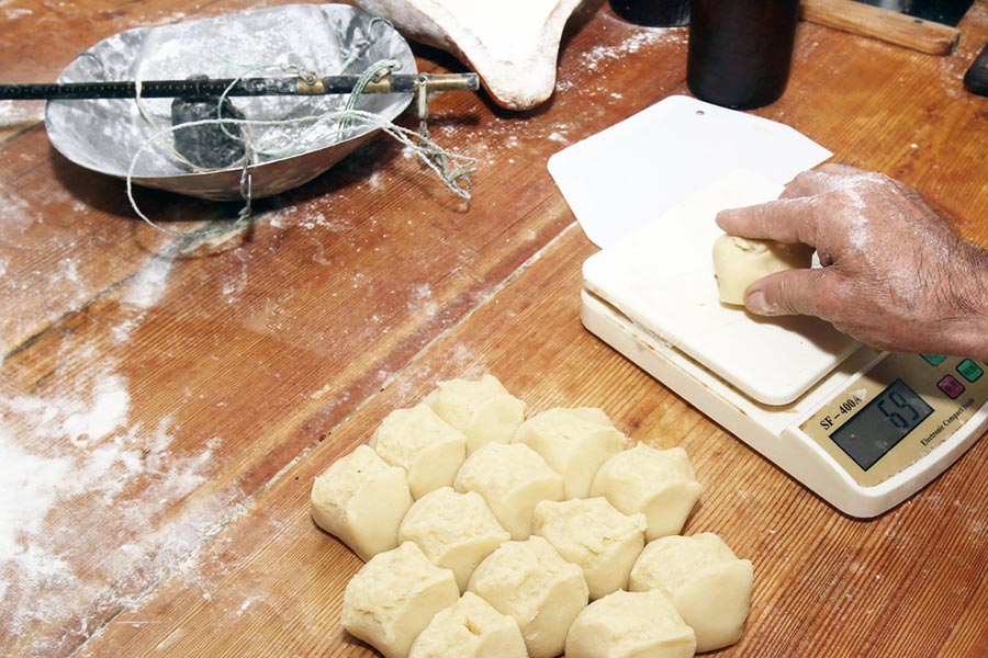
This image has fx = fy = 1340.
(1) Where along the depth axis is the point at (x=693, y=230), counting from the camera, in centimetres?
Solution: About 81.1 centimetres.
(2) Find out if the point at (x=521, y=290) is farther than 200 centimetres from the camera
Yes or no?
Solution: no
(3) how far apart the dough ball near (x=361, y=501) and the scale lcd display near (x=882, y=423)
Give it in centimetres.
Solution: It comes to 28.5 centimetres.
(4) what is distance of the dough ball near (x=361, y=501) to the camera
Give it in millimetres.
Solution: It's roughly 697 millimetres from the lens.
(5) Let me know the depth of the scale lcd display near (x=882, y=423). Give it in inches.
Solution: The depth is 28.7 inches.
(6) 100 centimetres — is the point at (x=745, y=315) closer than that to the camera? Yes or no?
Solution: yes
